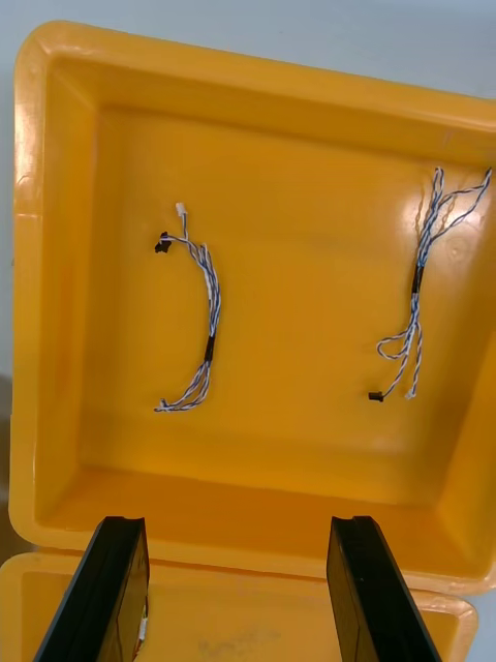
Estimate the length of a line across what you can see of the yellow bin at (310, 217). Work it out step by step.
Physical span ≈ 30.6 cm
Edges: (252, 570), (257, 59)
Span in the image = √((257 - 252)² + (570 - 59)²) = 511 px
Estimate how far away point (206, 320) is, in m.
0.296
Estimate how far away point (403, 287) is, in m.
0.292
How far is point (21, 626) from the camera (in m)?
0.285
